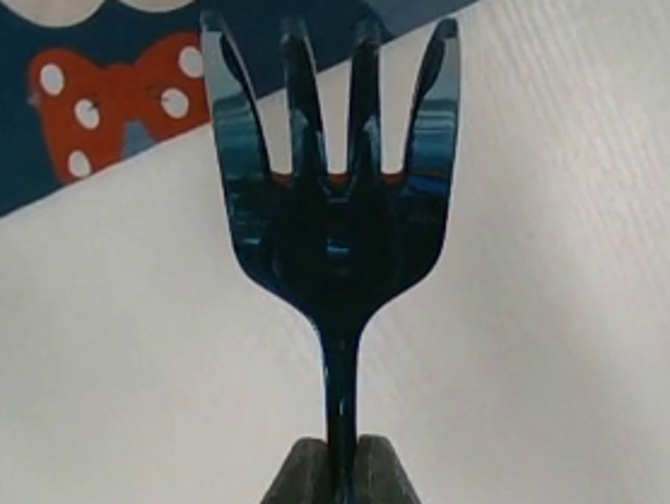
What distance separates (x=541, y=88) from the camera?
273 millimetres

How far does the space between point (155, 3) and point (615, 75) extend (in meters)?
0.142

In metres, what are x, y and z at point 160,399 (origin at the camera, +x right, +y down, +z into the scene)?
(-0.069, 0.059, 0.376)

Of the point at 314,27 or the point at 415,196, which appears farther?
the point at 314,27

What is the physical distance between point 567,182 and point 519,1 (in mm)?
55

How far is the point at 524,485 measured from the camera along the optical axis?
33.4 cm

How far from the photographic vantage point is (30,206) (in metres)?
0.356

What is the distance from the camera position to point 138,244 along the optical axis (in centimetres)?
34.7

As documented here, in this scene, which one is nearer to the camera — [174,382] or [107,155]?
[107,155]

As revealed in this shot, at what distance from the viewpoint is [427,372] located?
0.327 m

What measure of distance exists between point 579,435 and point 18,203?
0.721 ft

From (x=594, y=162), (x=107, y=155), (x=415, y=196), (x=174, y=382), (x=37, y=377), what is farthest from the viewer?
(x=37, y=377)

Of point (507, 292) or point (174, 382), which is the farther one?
point (174, 382)

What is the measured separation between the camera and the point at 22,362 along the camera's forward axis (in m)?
0.393

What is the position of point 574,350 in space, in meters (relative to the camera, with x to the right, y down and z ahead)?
(0.078, 0.032, 0.305)

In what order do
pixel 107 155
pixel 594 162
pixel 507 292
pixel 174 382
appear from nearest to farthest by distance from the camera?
pixel 594 162 → pixel 507 292 → pixel 107 155 → pixel 174 382

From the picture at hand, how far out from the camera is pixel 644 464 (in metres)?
0.313

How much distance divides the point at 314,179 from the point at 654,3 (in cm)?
16.2

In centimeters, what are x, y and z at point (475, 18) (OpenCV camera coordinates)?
(4.0, -6.6, 27.2)

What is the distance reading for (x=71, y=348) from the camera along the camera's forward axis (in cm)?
38.0

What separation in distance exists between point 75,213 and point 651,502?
230 millimetres

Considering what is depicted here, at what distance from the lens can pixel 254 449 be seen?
370 millimetres

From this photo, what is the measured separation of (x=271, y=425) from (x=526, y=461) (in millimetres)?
98
